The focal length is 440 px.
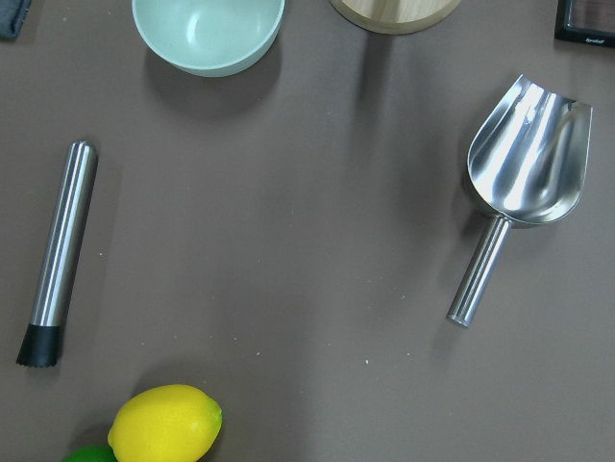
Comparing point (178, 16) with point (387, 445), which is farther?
point (178, 16)

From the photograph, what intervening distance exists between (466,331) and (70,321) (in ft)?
1.19

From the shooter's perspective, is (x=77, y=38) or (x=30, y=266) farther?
(x=77, y=38)

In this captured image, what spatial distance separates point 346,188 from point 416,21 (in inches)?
6.75

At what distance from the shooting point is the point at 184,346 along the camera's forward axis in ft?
1.32

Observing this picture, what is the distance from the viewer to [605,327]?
1.269ft

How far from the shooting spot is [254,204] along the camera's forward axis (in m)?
0.42

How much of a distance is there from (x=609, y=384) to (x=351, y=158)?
0.30m

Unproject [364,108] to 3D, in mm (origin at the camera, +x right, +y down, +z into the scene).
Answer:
(54, -116, 424)

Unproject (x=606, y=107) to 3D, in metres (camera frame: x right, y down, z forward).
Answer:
(0.279, -0.114, 0.412)

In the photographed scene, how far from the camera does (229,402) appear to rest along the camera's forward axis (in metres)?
0.40

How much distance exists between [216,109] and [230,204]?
0.10 metres

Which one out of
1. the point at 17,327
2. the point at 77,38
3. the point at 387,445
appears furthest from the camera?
the point at 77,38

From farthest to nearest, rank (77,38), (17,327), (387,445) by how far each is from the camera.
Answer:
1. (77,38)
2. (17,327)
3. (387,445)

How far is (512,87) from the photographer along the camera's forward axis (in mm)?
393

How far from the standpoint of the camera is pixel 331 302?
0.40 meters

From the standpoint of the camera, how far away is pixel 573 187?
14.61 inches

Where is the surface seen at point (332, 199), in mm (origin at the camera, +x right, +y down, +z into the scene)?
(23, -28, 414)

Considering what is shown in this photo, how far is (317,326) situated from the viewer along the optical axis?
400 mm

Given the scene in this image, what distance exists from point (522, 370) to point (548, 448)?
6.7 cm

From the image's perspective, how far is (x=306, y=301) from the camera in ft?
1.32

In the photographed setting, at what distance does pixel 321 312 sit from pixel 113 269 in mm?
198
